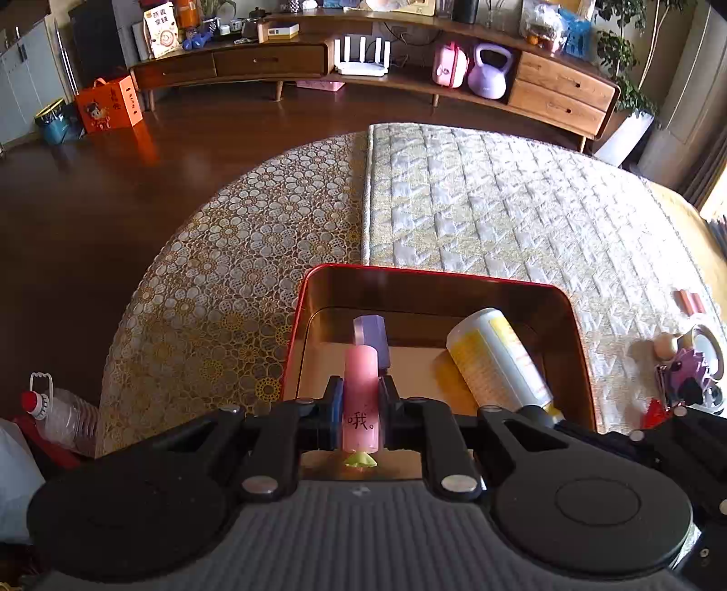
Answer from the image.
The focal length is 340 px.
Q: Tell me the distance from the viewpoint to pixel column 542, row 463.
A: 6.2 cm
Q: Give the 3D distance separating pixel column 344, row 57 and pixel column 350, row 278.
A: 161.4 cm
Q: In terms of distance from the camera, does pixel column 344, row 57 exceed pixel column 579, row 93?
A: yes
